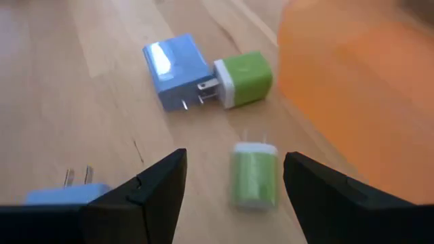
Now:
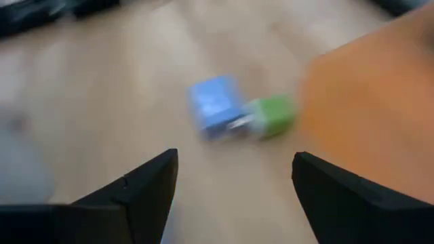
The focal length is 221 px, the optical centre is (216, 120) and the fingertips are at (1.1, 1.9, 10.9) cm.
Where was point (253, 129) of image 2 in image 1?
[221, 94]
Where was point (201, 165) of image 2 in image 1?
[157, 138]
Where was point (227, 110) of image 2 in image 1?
[187, 71]
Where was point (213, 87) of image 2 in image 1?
[170, 46]
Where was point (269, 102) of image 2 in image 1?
[240, 59]
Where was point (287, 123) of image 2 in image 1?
[264, 87]
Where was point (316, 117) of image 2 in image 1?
[295, 83]
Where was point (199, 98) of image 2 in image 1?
[153, 58]
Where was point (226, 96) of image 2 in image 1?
[184, 56]
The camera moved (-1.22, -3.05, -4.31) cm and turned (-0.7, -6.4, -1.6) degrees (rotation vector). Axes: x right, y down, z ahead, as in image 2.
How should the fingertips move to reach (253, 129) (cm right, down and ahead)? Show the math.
Same point in image 1: (221, 94)
Lens distortion: small
With the camera's turn undone = (221, 94) rotated by (0.7, 6.4, 1.6) degrees = (247, 92)
Parallax in y = 92 − 129 = -37 px
Pixels from centre = 92 − 120 = -28 px
Depth = (focal length × move down − pixels from centre × move ahead) / parallax = (221 × (-3.05) − (-28) × (-4.31)) / (-37) = (-674.05 − 120.68) / (-37) = -794.73 / (-37) = 21.5 cm
Right of the camera = (x − centre x) × depth / focal length = (253 − 216) × 21.5 / 221 = 3.6 cm
Down from the camera = (y − centre y) × depth / focal length = (129 − 120) × 21.5 / 221 = 0.9 cm
Offset = (right, down, depth) − fingertips = (3.6, 0.9, 21.5) − (1.1, 1.9, 10.9) = (2.5, -1.0, 10.6) cm
Between the fingers? no
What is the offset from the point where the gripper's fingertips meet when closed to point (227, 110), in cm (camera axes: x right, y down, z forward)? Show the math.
Same point in image 1: (187, 71)
Lens distortion: small
With the camera's turn undone = (187, 71) rotated by (0.7, 6.4, 1.6) degrees = (213, 68)
Parallax in y = 68 − 110 = -42 px
Pixels from centre = 68 − 120 = -52 px
Depth = (focal length × move down − pixels from centre × move ahead) / parallax = (221 × (-3.05) − (-52) × (-4.31)) / (-42) = (-674.05 − 224.12) / (-42) = -898.17 / (-42) = 21.4 cm
Right of the camera = (x − centre x) × depth / focal length = (227 − 216) × 21.4 / 221 = 1.1 cm
Down from the camera = (y − centre y) × depth / focal length = (110 − 120) × 21.4 / 221 = -1.0 cm
Offset = (right, down, depth) − fingertips = (1.1, -1.0, 21.4) − (1.1, 1.9, 10.9) = (0.0, -2.9, 10.5) cm
Between the fingers? no
